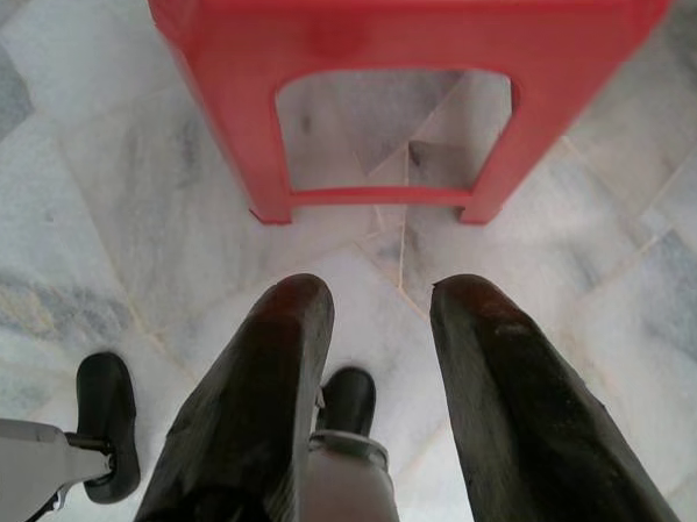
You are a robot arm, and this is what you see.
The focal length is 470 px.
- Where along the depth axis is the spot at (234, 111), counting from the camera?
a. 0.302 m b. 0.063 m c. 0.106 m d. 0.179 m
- a
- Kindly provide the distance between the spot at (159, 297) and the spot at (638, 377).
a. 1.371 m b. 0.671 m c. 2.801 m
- b
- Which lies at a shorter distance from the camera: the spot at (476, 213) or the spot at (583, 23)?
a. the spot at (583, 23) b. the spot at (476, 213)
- a
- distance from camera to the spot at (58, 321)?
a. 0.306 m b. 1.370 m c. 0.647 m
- c
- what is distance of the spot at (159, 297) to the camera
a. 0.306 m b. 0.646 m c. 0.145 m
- b
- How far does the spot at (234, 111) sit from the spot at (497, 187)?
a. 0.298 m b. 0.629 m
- a
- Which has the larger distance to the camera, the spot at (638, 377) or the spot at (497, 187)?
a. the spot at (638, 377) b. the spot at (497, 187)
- a
